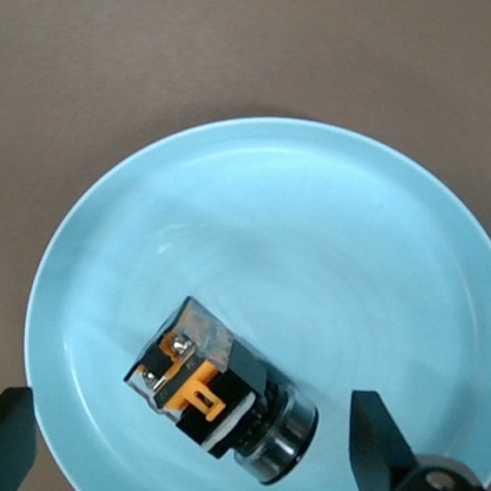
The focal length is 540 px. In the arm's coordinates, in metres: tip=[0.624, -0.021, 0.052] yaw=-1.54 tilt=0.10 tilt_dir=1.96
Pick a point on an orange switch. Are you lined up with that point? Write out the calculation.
Orange switch: at (219, 396)
Spot straight below the gripper: (201, 387)
Gap right in the picture ≈ 0.006 m
Gap up in the picture ≈ -0.003 m
Picture right, in the arm's axes = (cos(yaw), sin(yaw)) = (cos(-1.54), sin(-1.54)) = (0.031, -1.000)
Picture up, in the arm's axes = (-sin(yaw), cos(yaw)) = (1.000, 0.031)
Move = gap right × picture right + gap up × picture up = 0.006 × (0.031, -1.000) + (-0.003) × (1.000, 0.031) = (-0.003, -0.006) m
New position = tip + move = (0.624, -0.021) + (-0.003, -0.006) = (0.621, -0.027) m
Distance to move = √((-0.003)² + (-0.006)²) = 0.007 m
Lined up (within 0.02 m)? 0.007 < 0.02, so yes
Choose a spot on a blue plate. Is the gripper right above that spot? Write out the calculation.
Blue plate: at (360, 238)
Spot straight below the gripper: (201, 387)
Gap right in the picture ≈ 0.058 m
Gap up in the picture ≈ 0.047 m
Picture right, in the arm's axes = (cos(yaw), sin(yaw)) = (cos(-1.54), sin(-1.54)) = (0.031, -1.000)
Picture up, in the arm's axes = (-sin(yaw), cos(yaw)) = (1.000, 0.031)
Move = gap right × picture right + gap up × picture up = 0.058 × (0.031, -1.000) + 0.047 × (1.000, 0.031) = (0.049, -0.057) m
New position = tip + move = (0.624, -0.021) + (0.049, -0.057) = (0.673, -0.078) m
Distance to move = √(0.049² + (-0.057)²) = 0.075 m
Lined up (within 0.02 m)? 0.075 ≥ 0.02, so no
